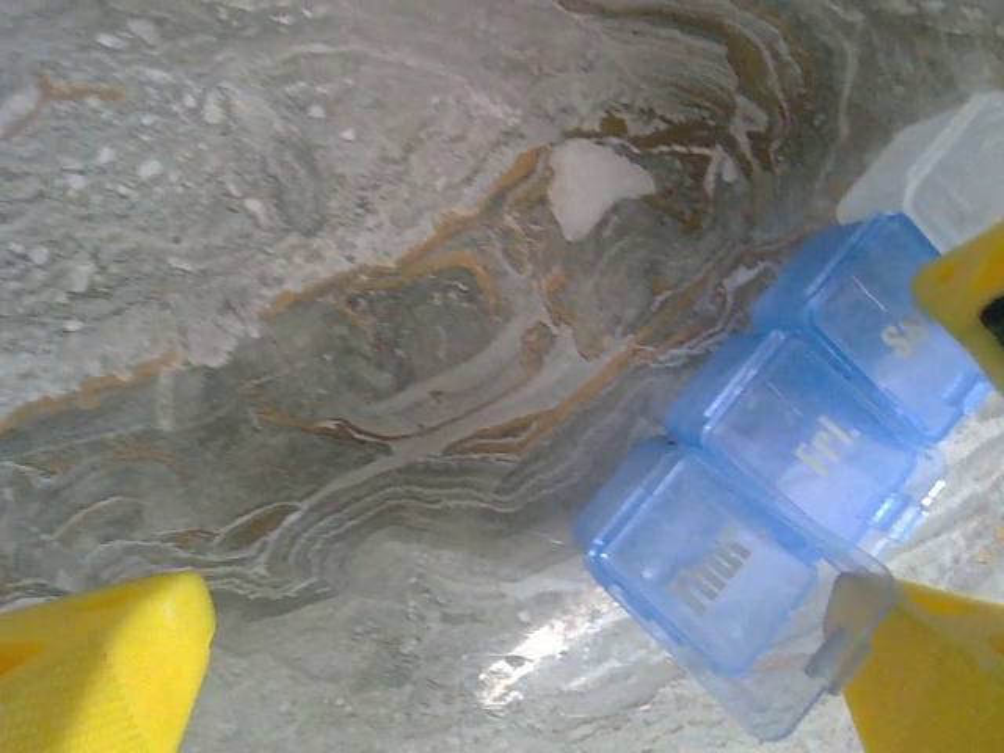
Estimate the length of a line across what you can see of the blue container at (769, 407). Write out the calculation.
Actual size ≈ 2.4 cm
Opposite edges: (774, 495), (851, 382)
Size in pixels = √((851 − 774)² + (495 − 382)²) = 137 px
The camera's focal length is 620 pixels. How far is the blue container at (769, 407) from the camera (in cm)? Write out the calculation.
Depth = focal length × actual size / size in pixels = 620 × 2.4 / 137 = 10.9 cm
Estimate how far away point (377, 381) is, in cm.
12.0
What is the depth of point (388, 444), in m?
0.122
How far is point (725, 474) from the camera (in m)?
0.105
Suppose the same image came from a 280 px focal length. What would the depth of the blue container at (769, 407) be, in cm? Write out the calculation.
Depth = focal length × actual size / size in pixels = 280 × 2.4 / 137 = 4.9 cm
